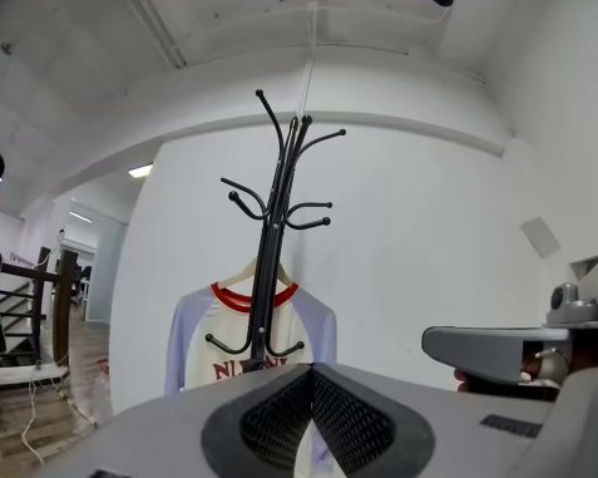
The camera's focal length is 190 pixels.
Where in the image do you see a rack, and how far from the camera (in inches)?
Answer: (273, 235), 18.3 in
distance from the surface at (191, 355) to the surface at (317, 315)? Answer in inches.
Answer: 14.3 in.
